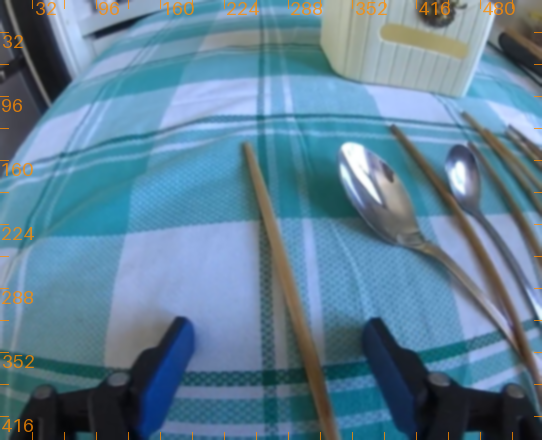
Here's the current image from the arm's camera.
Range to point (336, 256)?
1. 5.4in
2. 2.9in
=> 1.
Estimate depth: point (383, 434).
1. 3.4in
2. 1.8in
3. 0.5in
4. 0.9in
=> 1.
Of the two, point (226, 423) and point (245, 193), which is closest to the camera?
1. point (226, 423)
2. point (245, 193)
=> 1.
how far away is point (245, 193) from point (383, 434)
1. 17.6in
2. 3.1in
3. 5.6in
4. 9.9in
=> 3.
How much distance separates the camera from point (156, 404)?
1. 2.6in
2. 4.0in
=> 1.
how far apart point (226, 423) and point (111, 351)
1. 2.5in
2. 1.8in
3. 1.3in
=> 1.
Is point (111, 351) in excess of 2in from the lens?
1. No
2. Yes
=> 2.
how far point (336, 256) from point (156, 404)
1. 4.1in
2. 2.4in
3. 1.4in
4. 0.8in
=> 1.
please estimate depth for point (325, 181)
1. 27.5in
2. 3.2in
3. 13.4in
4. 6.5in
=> 4.
